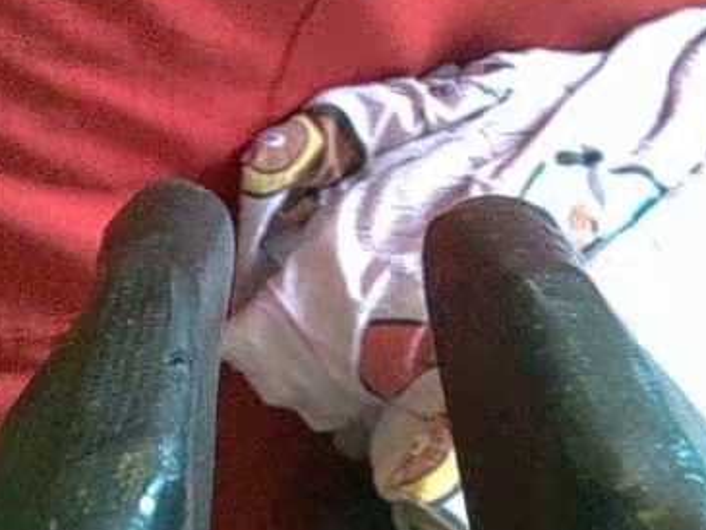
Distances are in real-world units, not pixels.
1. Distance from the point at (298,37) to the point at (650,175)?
0.261 m
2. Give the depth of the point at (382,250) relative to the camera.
0.451 m
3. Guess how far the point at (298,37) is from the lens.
0.385 m
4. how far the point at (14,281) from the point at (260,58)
0.164 m
